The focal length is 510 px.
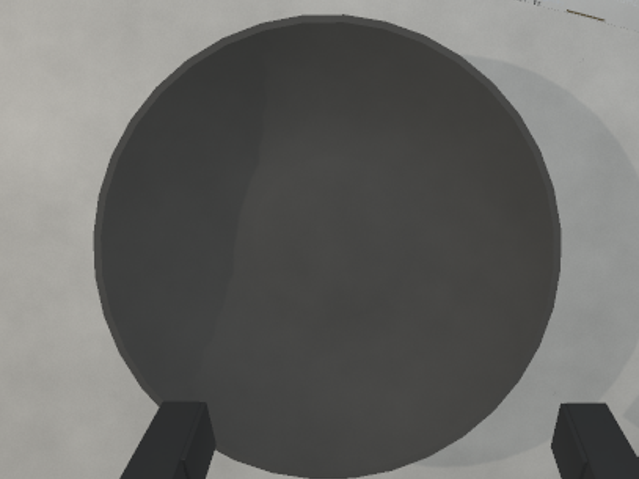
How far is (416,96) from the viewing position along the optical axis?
216 mm

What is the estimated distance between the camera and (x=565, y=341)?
0.247 metres

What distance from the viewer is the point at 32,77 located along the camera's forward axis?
0.255 m

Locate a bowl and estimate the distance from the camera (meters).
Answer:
[328, 245], 0.248 meters

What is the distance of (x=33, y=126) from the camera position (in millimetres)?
258

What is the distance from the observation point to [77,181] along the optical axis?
25.9 centimetres

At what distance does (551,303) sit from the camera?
0.200m

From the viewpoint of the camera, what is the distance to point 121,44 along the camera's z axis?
0.816ft

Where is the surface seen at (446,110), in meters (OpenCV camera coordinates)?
(0.056, -0.056, 0.214)

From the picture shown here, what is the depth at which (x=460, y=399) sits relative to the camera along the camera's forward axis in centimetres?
21.8

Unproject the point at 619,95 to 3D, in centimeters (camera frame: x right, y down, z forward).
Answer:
(14.6, -7.0, 23.0)
